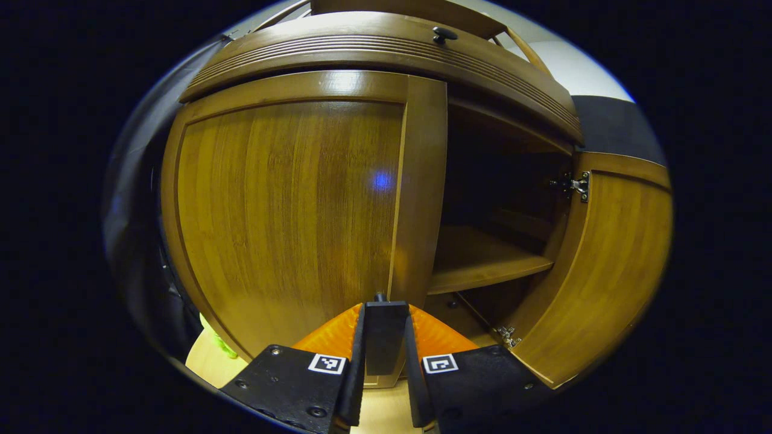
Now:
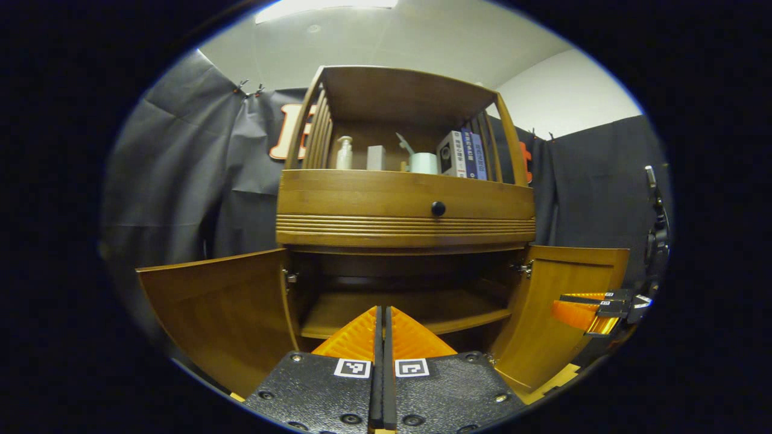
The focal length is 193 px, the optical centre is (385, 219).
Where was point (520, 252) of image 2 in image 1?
[565, 163]
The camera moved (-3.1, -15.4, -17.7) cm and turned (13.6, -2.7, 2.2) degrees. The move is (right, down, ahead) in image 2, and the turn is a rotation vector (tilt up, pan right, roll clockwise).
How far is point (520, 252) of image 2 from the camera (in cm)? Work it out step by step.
In image 1: (565, 163)
Lens distortion: too large to triangulate
Depth ≈ 37.6 cm
